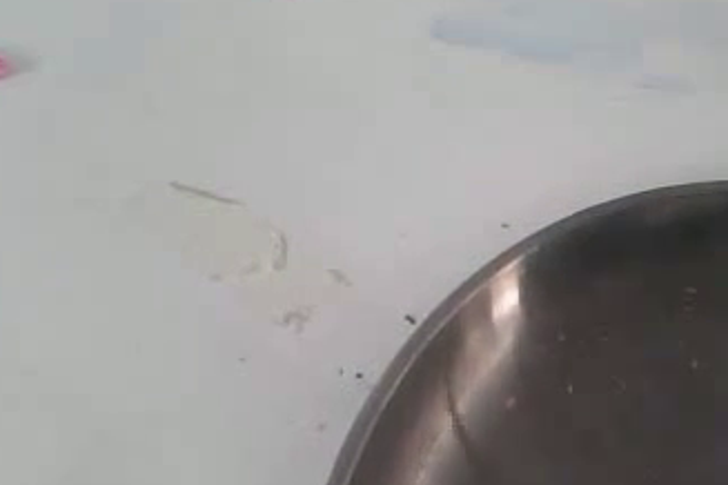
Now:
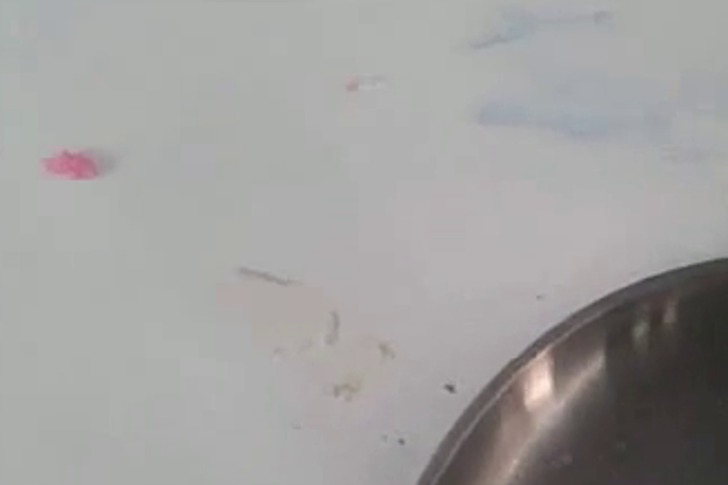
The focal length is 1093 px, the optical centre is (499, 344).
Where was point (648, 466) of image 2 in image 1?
[615, 407]
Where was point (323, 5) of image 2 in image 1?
out of view
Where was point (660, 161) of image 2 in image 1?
[623, 88]
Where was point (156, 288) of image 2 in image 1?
[77, 205]
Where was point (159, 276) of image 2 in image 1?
[79, 193]
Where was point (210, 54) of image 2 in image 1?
out of view
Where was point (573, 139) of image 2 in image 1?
[532, 61]
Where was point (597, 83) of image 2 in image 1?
[557, 3]
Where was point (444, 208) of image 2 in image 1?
[395, 129]
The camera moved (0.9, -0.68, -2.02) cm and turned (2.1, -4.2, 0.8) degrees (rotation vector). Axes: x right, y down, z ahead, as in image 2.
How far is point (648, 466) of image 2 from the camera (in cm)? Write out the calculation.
Same point in image 1: (615, 407)
Lens distortion: small
Without the rotation = (615, 407) rotated by (-2.1, 4.2, -0.8) degrees = (698, 446)
Parallax in x = 698 - 648 = 50 px
Pixels from centre = 698 - 499 = 199 px
Depth = (focal length · move right - pixels from centre · move ahead) / parallax = (1093 · 0.9 - 199 · (-2.02)) / 50 = (983.7 - (-401.98)) / 50 = 1385.68 / 50 = 27.7 cm
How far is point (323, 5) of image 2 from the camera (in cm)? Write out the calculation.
Same point in image 1: out of view, so can't triangulate
Estimated depth ≈ 34.1 cm
